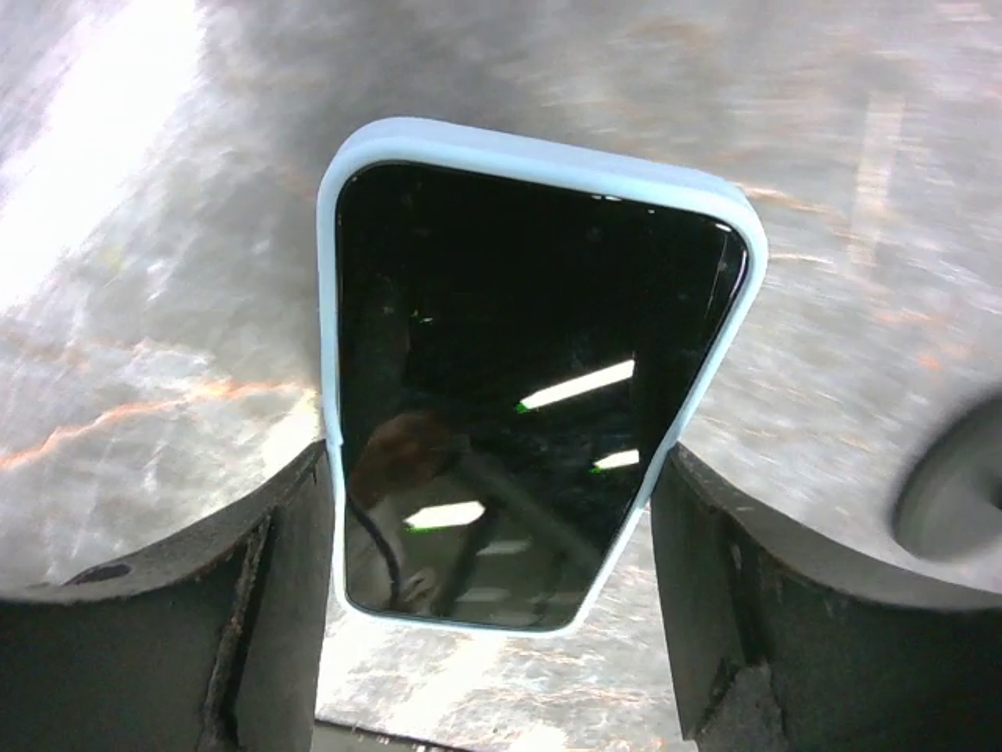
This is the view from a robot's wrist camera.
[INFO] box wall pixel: no box wall visible
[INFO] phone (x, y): (525,394)
